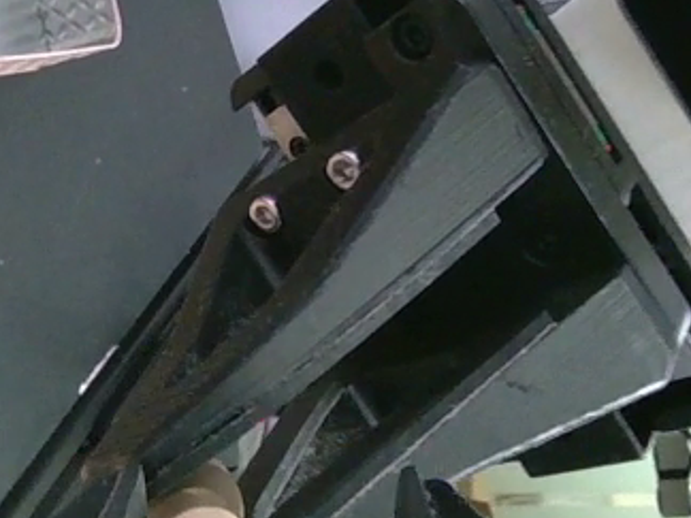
The camera sees the surface at (474, 143) at a depth of 5 inches.
The camera sees the surface at (382, 403) at a depth of 6 inches.
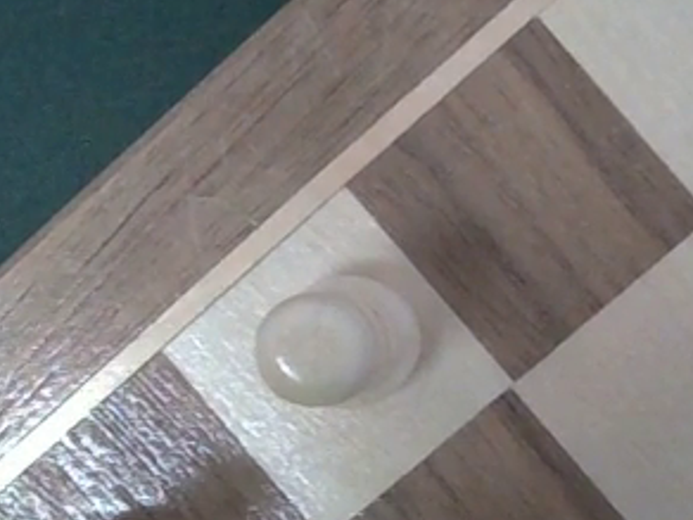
The camera sees the surface at (482, 257) at a depth of 4 inches.
The camera sees the surface at (466, 222) at a depth of 4 inches.
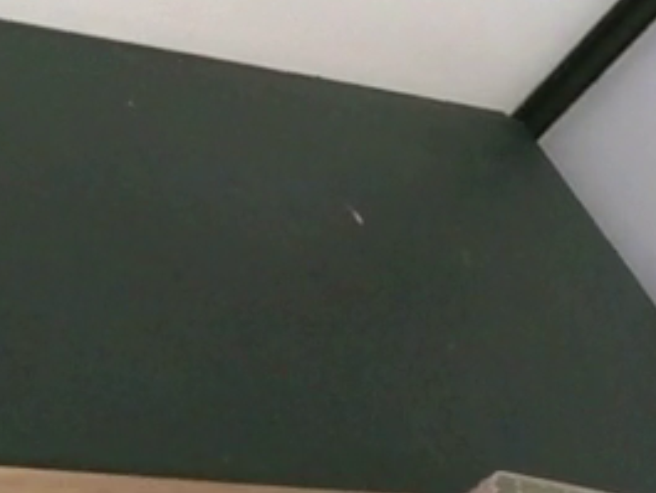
The camera sees the surface at (100, 308) at a depth of 19 inches.
The camera sees the surface at (382, 100) at a depth of 33 inches.
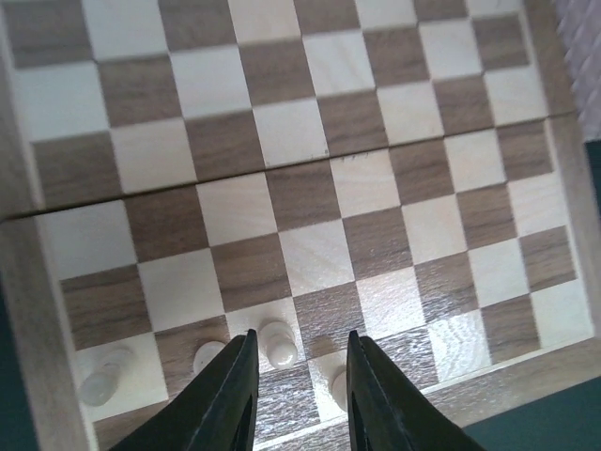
The camera sees the surface at (3, 89) at a depth of 6 inches.
The camera sees the surface at (369, 354) at a depth of 3 inches.
